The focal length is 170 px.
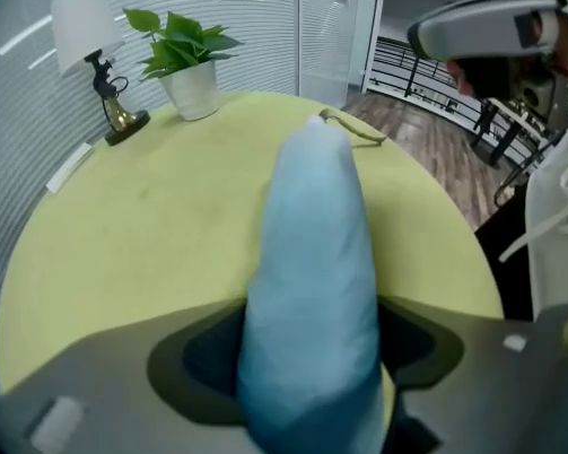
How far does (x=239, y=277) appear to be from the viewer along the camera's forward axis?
0.12m

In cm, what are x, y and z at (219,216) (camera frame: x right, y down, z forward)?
(-5.9, -0.9, 15.4)

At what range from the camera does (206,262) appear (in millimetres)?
131

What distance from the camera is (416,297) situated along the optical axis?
4.05 inches

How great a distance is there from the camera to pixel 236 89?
0.72 meters

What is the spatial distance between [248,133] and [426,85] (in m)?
3.87

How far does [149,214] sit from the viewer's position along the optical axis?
164 millimetres

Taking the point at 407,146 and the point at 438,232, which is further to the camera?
the point at 407,146

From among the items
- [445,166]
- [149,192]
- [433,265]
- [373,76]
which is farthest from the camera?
[373,76]

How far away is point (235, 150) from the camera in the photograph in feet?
0.68

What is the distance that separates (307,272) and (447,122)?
3.75 m

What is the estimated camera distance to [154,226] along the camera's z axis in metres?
0.15

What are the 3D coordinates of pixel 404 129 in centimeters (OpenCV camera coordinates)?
(147.4, -120.6, 158.7)

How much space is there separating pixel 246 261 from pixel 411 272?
0.13m

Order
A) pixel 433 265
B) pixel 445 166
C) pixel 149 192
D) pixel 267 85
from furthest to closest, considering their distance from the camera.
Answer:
pixel 445 166
pixel 267 85
pixel 149 192
pixel 433 265

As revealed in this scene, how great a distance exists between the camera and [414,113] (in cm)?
189.2

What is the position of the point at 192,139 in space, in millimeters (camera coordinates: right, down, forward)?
(-150, -136, 239)

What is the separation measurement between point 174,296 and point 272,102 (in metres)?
0.36

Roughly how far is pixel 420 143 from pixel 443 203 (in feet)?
6.74

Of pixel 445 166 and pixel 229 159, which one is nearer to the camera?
pixel 229 159

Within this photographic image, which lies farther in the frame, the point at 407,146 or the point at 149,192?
the point at 407,146

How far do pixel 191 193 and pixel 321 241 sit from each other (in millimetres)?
160

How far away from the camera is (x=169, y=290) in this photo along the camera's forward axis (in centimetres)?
12.1
